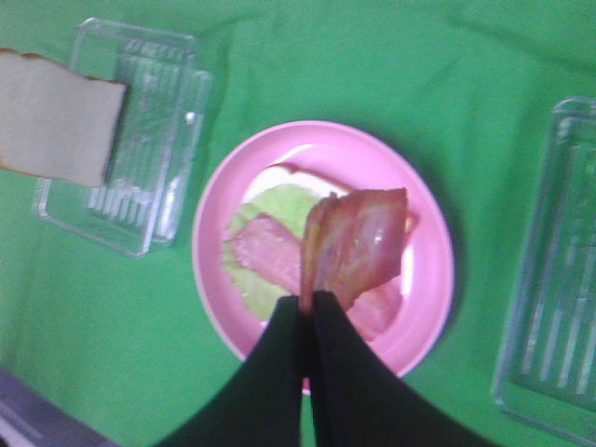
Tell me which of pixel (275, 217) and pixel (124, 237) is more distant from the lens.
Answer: Pixel (124, 237) is deeper.
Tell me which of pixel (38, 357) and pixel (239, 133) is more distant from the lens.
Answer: Pixel (38, 357) is deeper.
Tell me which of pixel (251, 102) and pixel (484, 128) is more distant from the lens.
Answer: Pixel (251, 102) is deeper.
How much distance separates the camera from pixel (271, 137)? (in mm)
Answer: It's about 371 mm away.
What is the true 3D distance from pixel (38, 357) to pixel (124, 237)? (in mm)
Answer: They're about 178 mm apart.
